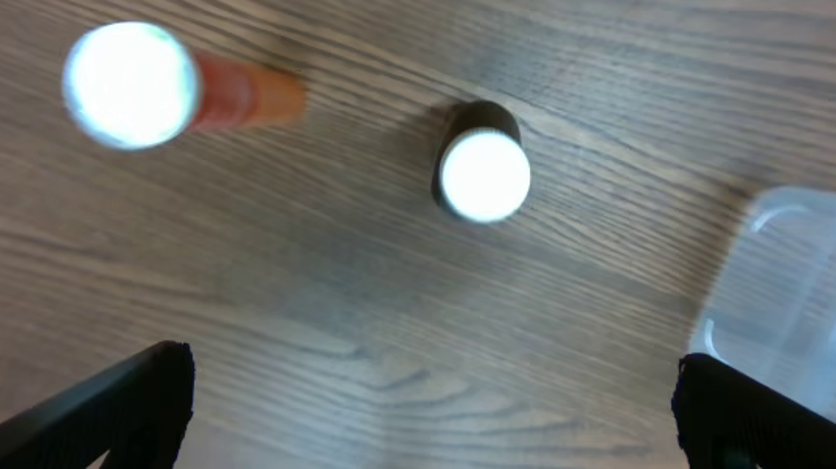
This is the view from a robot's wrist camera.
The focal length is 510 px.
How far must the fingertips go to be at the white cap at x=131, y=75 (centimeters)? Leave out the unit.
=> 11.1
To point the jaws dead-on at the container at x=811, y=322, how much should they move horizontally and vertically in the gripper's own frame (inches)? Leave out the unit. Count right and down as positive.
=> +8.5, +4.7
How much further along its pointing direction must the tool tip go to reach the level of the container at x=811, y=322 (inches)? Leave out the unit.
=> 6.0
